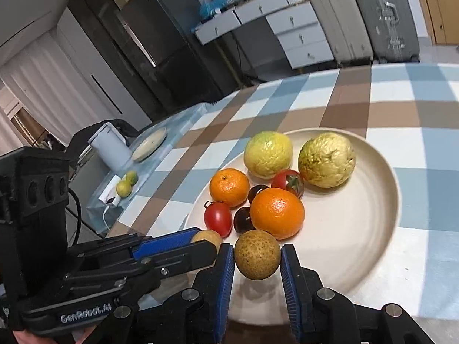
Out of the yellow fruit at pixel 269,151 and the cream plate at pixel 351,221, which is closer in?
cream plate
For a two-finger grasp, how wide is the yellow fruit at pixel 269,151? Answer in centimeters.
4.9
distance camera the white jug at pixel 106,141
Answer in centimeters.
91.1
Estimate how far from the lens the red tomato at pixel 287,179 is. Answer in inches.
7.5
